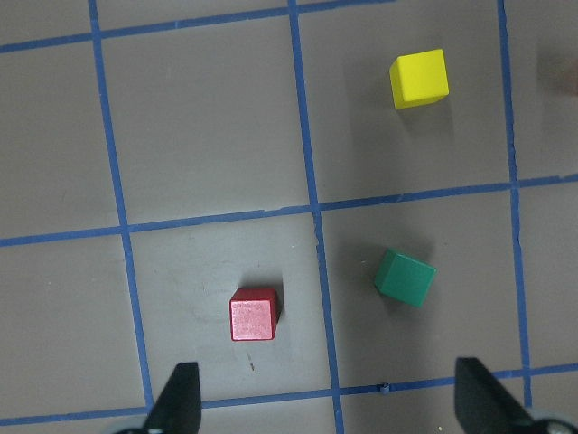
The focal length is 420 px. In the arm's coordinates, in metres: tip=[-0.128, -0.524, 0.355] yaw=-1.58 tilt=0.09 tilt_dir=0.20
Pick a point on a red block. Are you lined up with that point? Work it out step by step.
Red block: pixel (254, 312)
Going straight down, the gripper lands at: (309, 257)
Error right in the picture ~ -0.063 m
Error up in the picture ~ -0.056 m
Picture right, in the arm's axes = (cos(yaw), sin(yaw)) = (cos(-1.58), sin(-1.58)) = (-0.009, -1.000)
Picture up, in the arm's axes = (-sin(yaw), cos(yaw)) = (1.000, -0.009)
Move = error right * picture right + error up * picture up = -0.063 * (-0.009, -1.000) + (-0.056) * (1.000, -0.009) = (-0.055, 0.064) m
Goal = tip + move = (-0.128, -0.524) + (-0.055, 0.064) = (-0.183, -0.460) m
Distance to move = sqrt((-0.055)**2 + 0.064**2) = 0.084 m
Lined up (within 0.02 m)? 0.084 >= 0.02, so no
